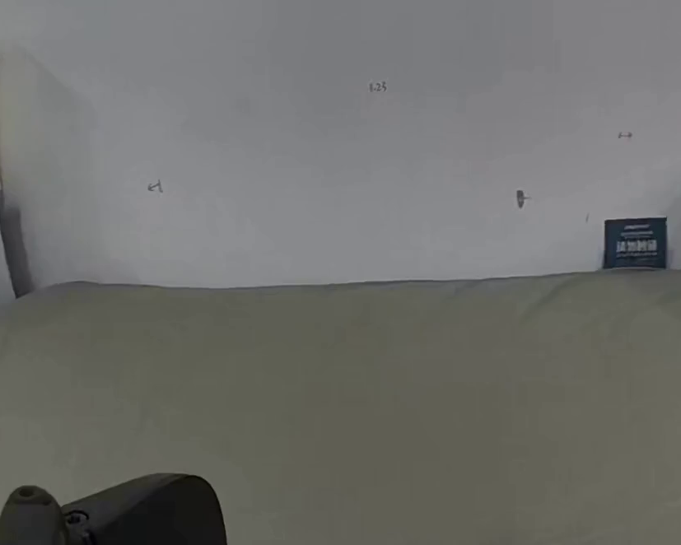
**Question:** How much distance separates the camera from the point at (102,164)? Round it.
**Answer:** The point at (102,164) sits 51 inches from the camera.

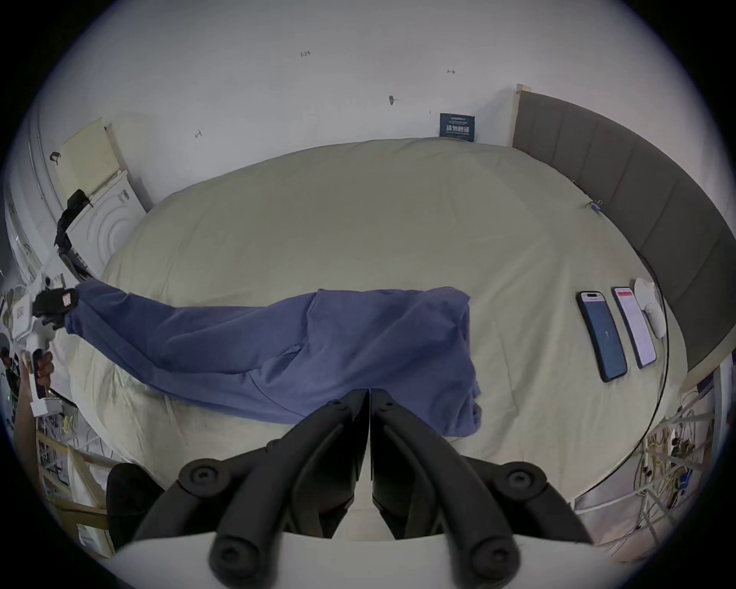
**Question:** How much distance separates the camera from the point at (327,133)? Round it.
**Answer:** The point at (327,133) sits 32 inches from the camera.

